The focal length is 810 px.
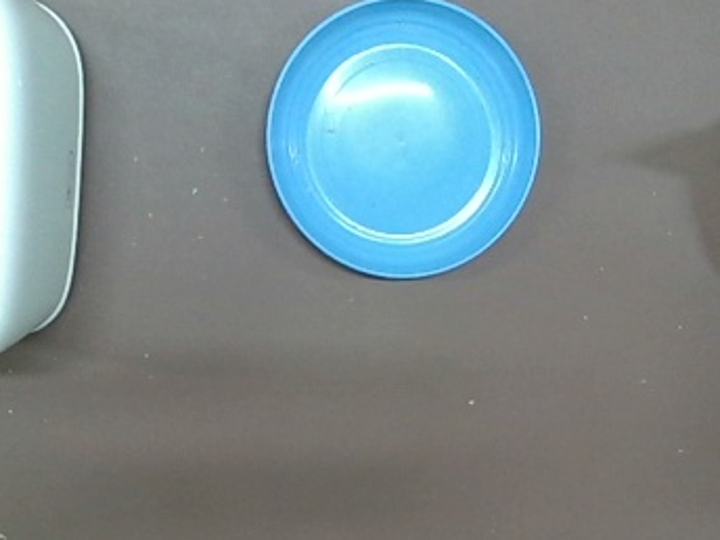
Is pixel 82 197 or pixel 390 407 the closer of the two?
pixel 82 197

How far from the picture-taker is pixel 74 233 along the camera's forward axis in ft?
1.877

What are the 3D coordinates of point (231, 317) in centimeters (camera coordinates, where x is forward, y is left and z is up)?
(61.3, 9.7, -3.6)

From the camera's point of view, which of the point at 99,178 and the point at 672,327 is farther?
the point at 672,327

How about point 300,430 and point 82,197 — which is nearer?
point 82,197

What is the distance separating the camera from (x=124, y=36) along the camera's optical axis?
580mm

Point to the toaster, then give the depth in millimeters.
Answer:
(3, 143), 428 millimeters

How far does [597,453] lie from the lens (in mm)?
670

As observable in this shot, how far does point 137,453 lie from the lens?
616 mm

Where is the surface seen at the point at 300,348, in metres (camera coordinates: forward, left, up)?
(0.624, 0.046, -0.061)

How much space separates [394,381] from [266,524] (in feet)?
0.506

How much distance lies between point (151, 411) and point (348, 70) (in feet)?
0.961

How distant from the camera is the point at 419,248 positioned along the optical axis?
61.5 cm

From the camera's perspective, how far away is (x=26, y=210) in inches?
17.65

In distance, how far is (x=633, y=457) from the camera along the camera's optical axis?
0.675 m

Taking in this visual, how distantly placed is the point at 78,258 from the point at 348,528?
0.979 feet

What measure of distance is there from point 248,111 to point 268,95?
19 millimetres

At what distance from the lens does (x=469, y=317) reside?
64.0 cm
